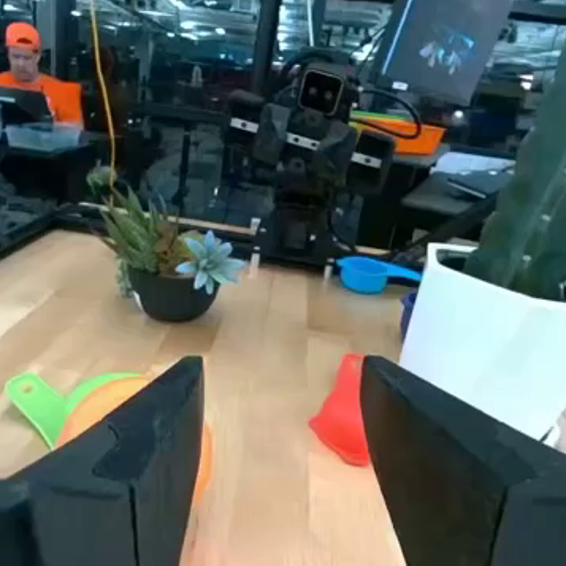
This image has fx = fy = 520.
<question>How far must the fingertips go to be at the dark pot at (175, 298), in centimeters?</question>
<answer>41.5</answer>
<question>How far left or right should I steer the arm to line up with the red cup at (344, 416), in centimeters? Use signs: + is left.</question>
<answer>-7.3</answer>
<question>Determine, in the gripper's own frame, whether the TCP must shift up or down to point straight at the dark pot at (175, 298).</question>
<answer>down</answer>
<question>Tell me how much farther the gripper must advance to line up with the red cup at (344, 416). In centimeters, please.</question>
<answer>23.1</answer>
